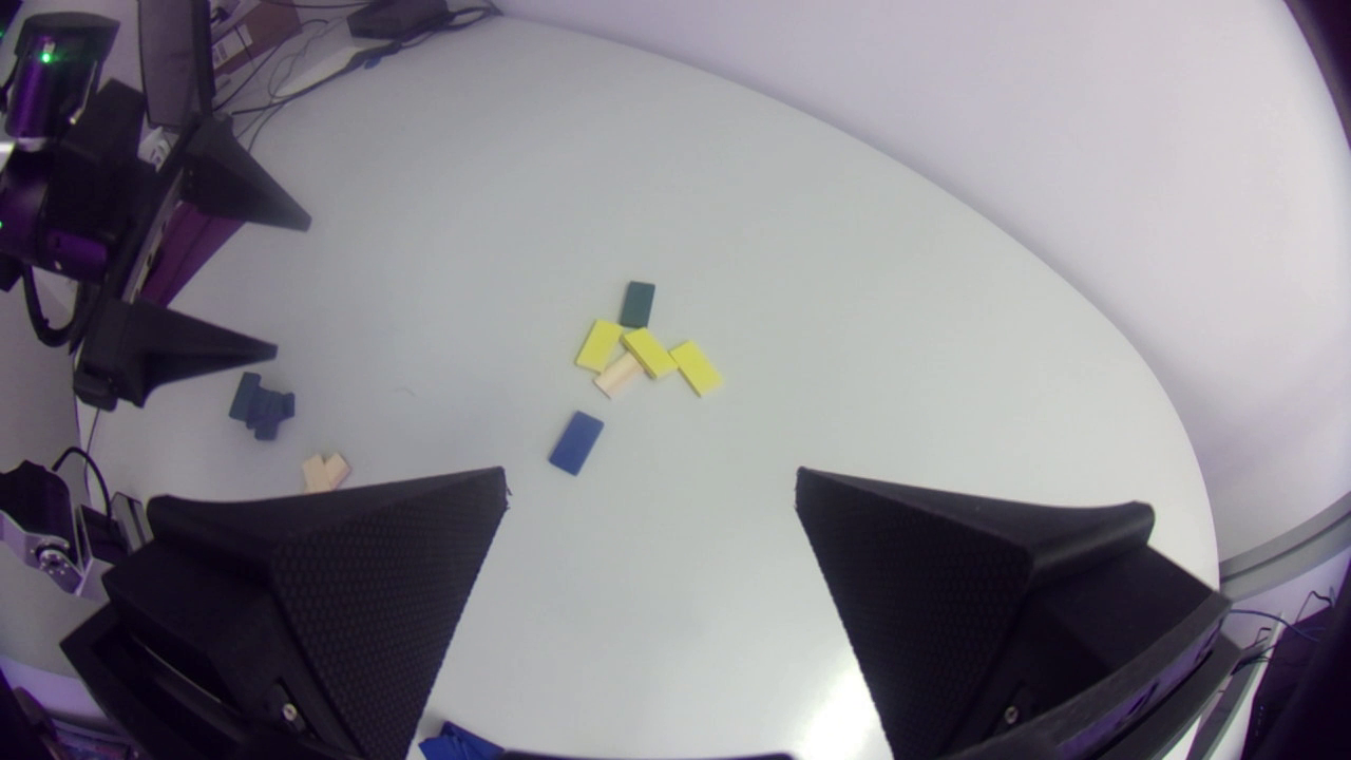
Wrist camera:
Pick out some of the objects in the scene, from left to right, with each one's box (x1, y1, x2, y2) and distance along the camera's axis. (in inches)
blue block: [245, 386, 275, 430]; 11.4 in
beige wooden block: [302, 455, 331, 494]; 11.1 in
beige wooden block: [324, 453, 351, 489]; 11.4 in
blue block: [441, 721, 505, 760]; 8.3 in
blue block: [549, 412, 604, 475]; 12.7 in
yellow block: [575, 320, 624, 373]; 13.9 in
beige wooden block: [593, 352, 643, 399]; 13.6 in
dark green block: [619, 282, 655, 328]; 14.9 in
yellow block: [622, 328, 677, 378]; 13.8 in
yellow block: [669, 341, 723, 397]; 13.7 in

